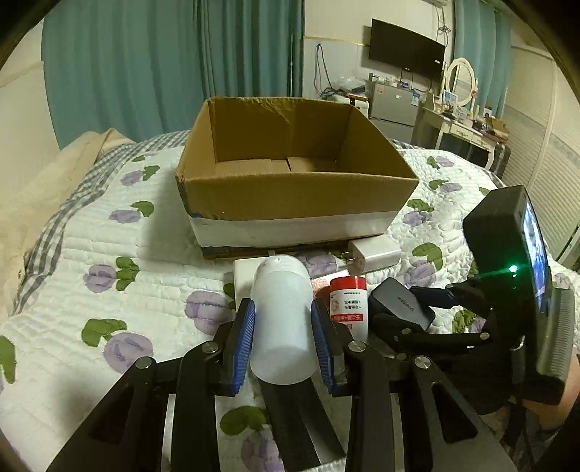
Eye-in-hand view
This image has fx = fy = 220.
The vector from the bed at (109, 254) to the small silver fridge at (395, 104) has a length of 186.3 cm.
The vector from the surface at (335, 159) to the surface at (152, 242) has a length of 31.2 cm.
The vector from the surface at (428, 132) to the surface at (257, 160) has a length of 209.9 cm.
